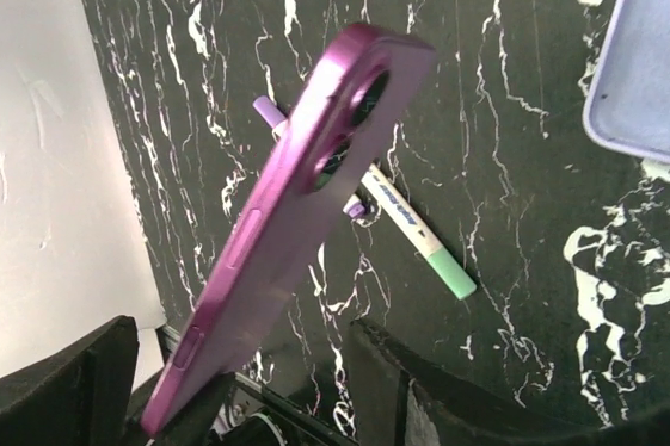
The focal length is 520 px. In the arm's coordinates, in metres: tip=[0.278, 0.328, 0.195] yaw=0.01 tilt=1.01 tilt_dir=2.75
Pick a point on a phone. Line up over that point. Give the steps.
Phone: pixel (297, 204)
Where the gripper would land: (239, 328)
Gap right in the image ≈ 0.007 m
Gap up in the image ≈ 0.039 m
Image right, in the arm's axes = (cos(yaw), sin(yaw)) = (cos(0.01), sin(0.01)) = (1.000, 0.010)
Image up, in the arm's axes = (-sin(yaw), cos(yaw)) = (-0.010, 1.000)
Move = gap right × image right + gap up × image up = 0.007 × (1.000, 0.010) + 0.039 × (-0.010, 1.000) = (0.007, 0.039) m
Target = tip + move = (0.278, 0.328) + (0.007, 0.039) = (0.285, 0.367) m
Distance to move = √(0.007² + 0.039²) = 0.040 m
Lined up already (within 0.02 m)? 0.040 ≥ 0.02, so no
